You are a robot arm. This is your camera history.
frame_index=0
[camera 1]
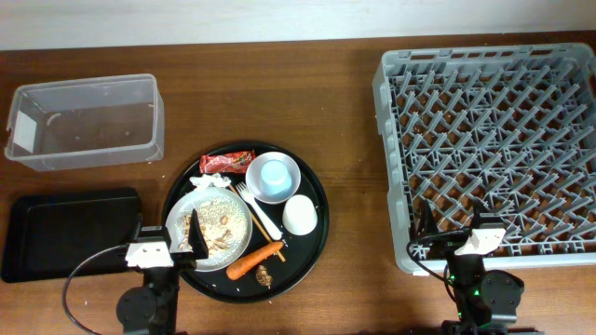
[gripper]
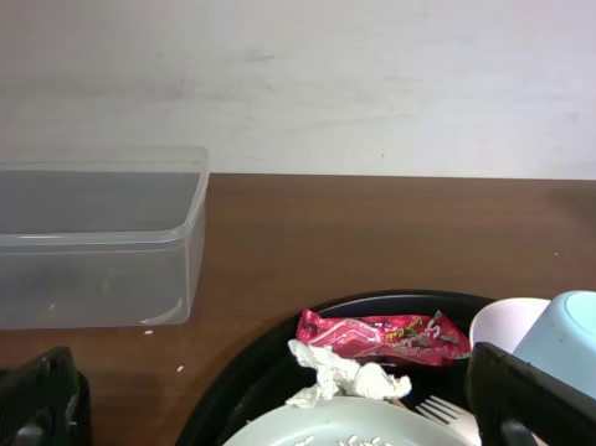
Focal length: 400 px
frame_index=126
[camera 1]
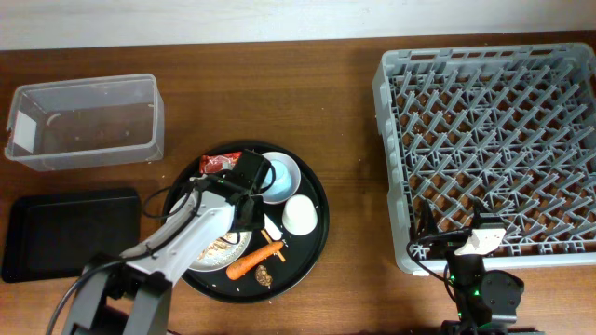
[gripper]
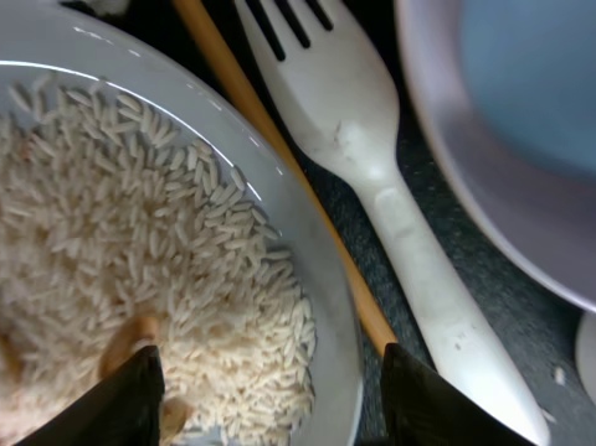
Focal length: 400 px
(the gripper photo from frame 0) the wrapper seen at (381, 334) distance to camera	12.7in.
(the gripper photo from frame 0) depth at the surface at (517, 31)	21.3in.
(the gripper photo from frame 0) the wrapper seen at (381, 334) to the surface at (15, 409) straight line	11.2in.
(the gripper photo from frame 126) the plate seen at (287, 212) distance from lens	4.2in.
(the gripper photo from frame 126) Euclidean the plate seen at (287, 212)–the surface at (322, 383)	2.1in.
